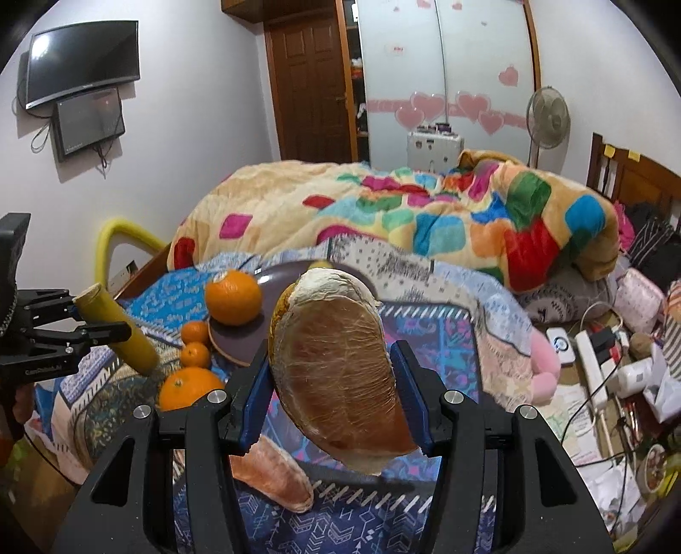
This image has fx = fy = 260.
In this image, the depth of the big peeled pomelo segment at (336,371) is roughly 9.9 cm.
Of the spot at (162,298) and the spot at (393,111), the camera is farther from the spot at (393,111).
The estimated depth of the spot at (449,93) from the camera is 142.2 cm.
